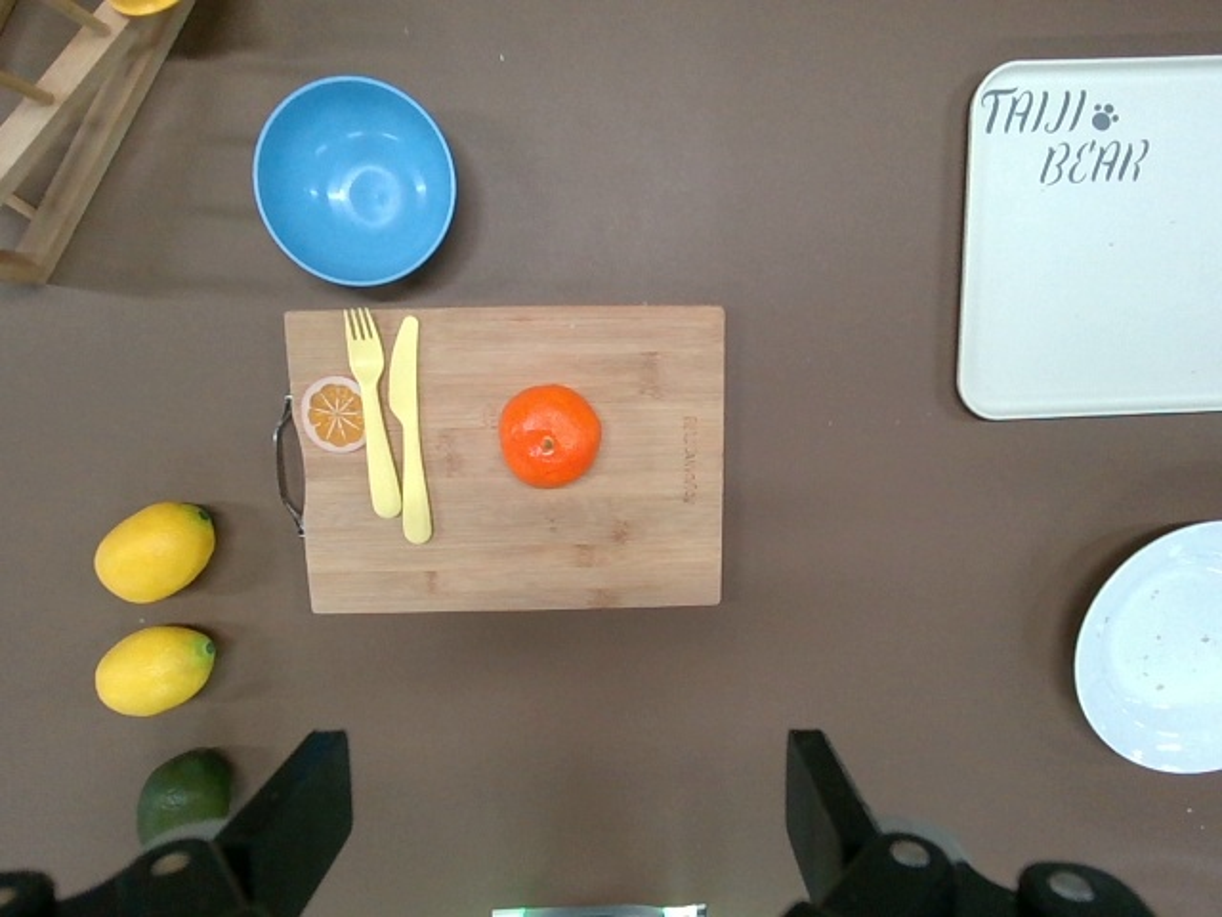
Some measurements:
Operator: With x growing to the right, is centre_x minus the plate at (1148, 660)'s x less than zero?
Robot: yes
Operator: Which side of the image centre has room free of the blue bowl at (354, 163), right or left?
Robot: right
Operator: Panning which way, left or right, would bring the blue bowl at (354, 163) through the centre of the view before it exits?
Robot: left
